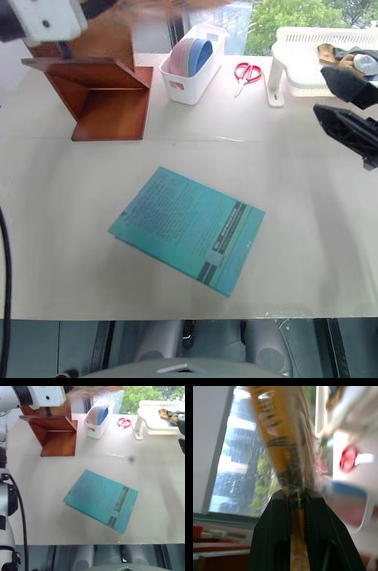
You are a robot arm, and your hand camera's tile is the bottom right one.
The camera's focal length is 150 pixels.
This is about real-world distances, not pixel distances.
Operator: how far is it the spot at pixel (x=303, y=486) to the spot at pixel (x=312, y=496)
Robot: Taking depth into account, the spot at pixel (x=303, y=486) and the spot at pixel (x=312, y=496) are 8 mm apart.
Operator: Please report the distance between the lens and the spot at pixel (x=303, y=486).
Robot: The spot at pixel (x=303, y=486) sits 84 mm from the camera.
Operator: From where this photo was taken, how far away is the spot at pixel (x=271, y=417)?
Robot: In camera coordinates, the spot at pixel (x=271, y=417) has a depth of 79 mm.
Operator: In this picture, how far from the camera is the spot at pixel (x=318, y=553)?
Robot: The camera's distance to the spot at pixel (x=318, y=553) comes out to 65 mm.
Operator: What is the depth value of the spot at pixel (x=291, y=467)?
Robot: The spot at pixel (x=291, y=467) has a depth from the camera of 82 mm.
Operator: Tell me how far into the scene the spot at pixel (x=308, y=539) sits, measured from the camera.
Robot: The camera sees the spot at pixel (x=308, y=539) at a depth of 76 mm.
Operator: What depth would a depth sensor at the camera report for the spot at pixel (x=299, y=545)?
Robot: The scene depth at the spot at pixel (x=299, y=545) is 82 mm.
